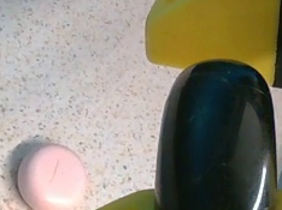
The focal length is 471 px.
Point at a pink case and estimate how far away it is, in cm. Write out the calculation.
Position in the image: (51, 177)
Edges: (15, 169), (86, 189)
Size in the image = √((86 - 15)² + (189 - 169)²) = 74 px
Actual size ≈ 4.9 cm
Depth = focal length × actual size / size in the image = 471 × 4.9 / 74 = 31.2 cm
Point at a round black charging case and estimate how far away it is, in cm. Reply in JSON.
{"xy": [216, 134], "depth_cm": 7.2}
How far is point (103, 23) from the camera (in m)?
0.472
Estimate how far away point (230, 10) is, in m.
0.162
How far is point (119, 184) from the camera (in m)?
0.377
